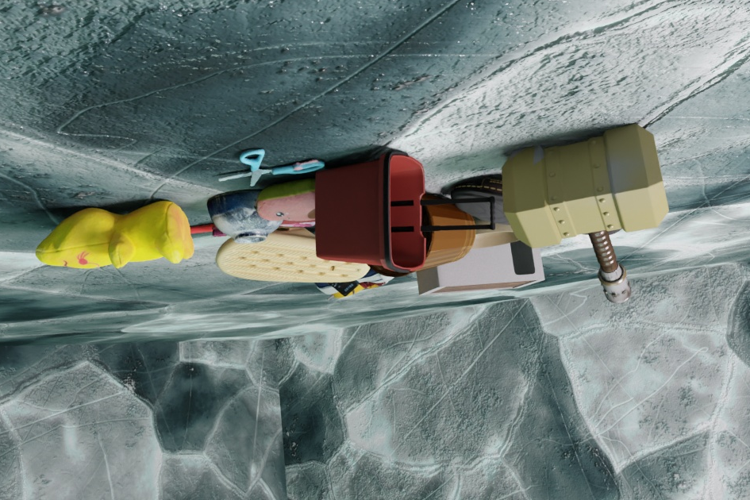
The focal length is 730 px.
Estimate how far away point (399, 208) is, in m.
0.844
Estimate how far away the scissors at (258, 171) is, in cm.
88.6
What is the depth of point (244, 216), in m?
1.010
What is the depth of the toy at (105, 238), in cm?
99.6
